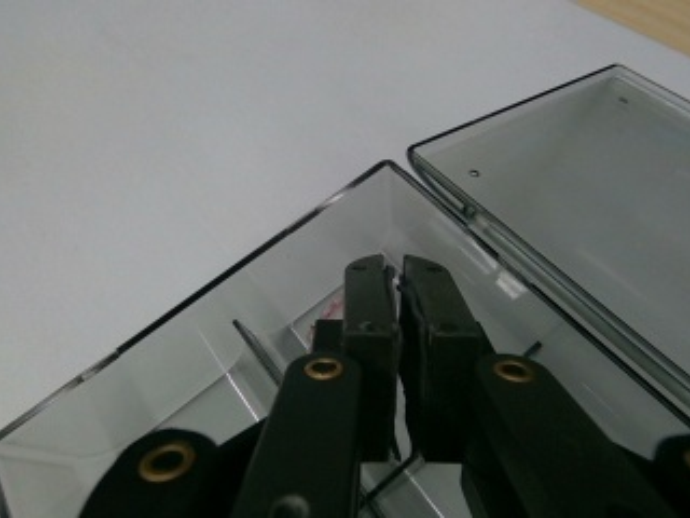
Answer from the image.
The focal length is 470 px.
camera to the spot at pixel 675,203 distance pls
16.3 cm
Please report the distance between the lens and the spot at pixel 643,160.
17.3 cm
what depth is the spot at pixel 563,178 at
17.4 cm
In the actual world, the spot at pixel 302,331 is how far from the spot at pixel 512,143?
11.0 cm
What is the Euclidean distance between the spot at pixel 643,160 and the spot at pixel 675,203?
2.0 cm
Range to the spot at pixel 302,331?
15.7 cm
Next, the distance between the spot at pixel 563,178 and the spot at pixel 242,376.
13.5 cm
